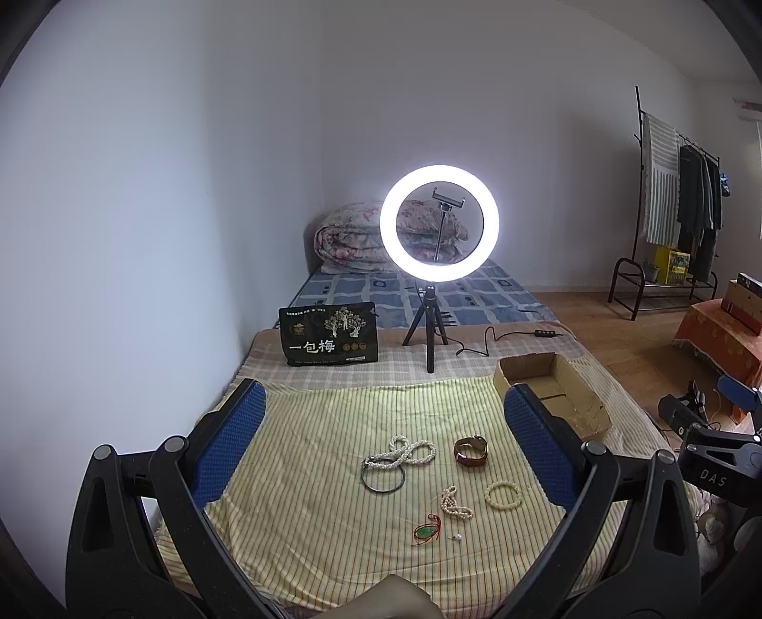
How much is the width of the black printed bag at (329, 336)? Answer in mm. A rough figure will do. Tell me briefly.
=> Around 150mm, I'd say.
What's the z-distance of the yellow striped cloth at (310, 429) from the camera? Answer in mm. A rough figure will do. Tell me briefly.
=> I'd say 507mm.
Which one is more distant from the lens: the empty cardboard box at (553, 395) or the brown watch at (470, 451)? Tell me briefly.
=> The empty cardboard box is deeper.
